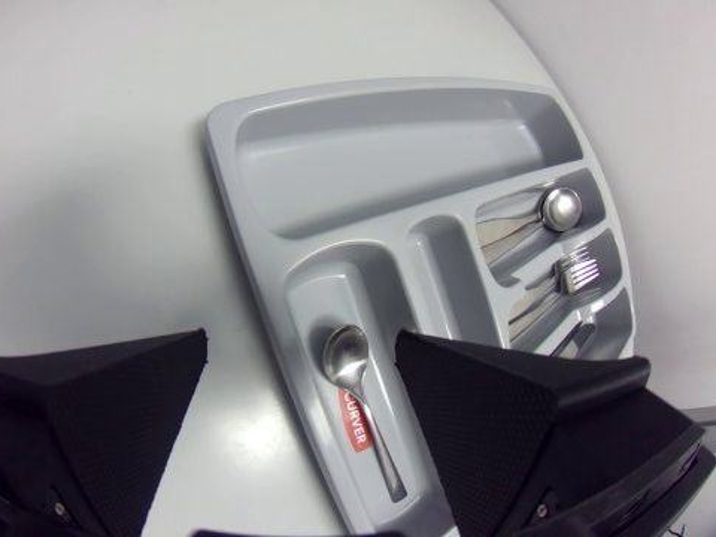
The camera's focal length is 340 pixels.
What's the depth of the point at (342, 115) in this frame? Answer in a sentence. Measured from the camera, the point at (342, 115) is 19.5 cm away.
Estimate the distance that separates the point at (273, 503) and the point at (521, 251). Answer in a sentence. The direct distance between the point at (273, 503) and the point at (521, 251) works out to 26.6 cm.
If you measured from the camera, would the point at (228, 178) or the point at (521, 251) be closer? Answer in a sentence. Out of the point at (228, 178) and the point at (521, 251), closest to the camera is the point at (228, 178).
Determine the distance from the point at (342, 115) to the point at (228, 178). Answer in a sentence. Between the point at (342, 115) and the point at (228, 178), the distance is 8.8 cm.
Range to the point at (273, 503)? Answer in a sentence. The depth of the point at (273, 503) is 15.5 cm.
